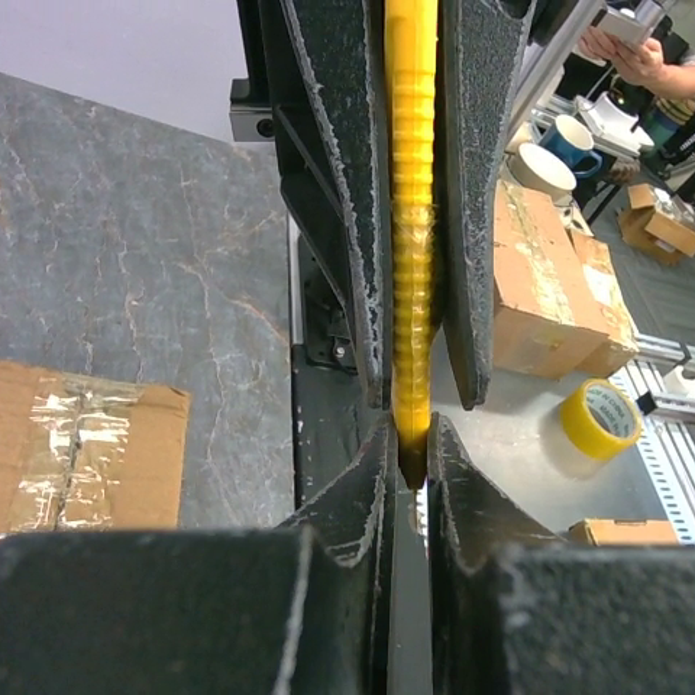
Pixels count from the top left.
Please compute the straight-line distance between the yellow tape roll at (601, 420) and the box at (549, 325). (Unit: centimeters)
It comes to 14.9 centimeters.
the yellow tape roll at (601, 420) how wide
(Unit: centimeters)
Maybe 8.9 centimeters.
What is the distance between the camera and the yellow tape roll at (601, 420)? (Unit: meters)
0.712 meters from the camera.
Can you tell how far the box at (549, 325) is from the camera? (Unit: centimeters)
I'd say 66.1 centimeters.
